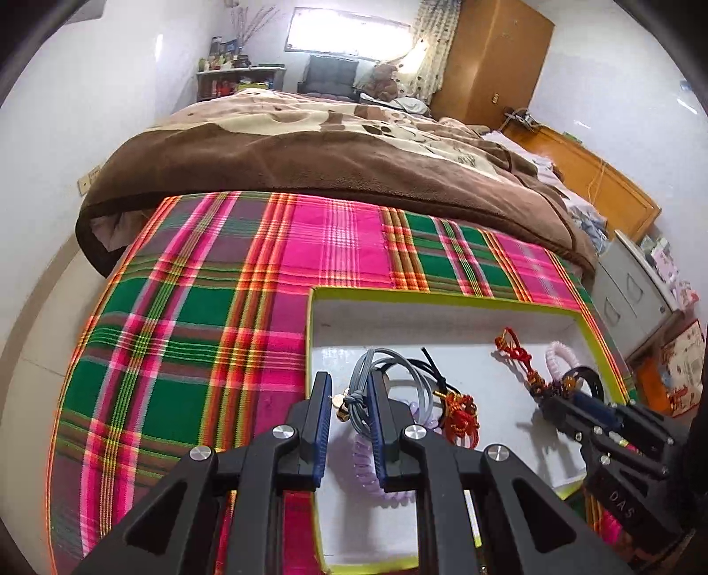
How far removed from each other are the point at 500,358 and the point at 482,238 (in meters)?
0.19

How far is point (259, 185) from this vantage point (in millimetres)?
500

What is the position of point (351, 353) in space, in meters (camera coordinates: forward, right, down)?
(0.172, 0.000, 0.028)

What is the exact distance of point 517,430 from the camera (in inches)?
6.04

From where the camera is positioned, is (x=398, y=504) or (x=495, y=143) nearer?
(x=398, y=504)

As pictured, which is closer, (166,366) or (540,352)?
(166,366)

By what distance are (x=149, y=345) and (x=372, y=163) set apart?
23.80 inches

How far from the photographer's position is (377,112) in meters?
1.04

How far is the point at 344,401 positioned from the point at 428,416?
1.96 inches

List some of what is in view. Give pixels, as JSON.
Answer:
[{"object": "lilac coil tie", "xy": [365, 469]}]

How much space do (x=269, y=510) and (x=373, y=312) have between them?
5.63 inches

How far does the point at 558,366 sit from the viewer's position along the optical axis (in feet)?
0.64

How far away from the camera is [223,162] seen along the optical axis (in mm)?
468

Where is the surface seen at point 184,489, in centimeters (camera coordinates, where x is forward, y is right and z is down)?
(4.9, -4.3, 4.6)

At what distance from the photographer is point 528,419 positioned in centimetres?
16.0

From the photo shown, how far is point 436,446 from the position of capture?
0.222 ft

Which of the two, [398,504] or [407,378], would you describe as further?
[407,378]

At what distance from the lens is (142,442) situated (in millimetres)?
104
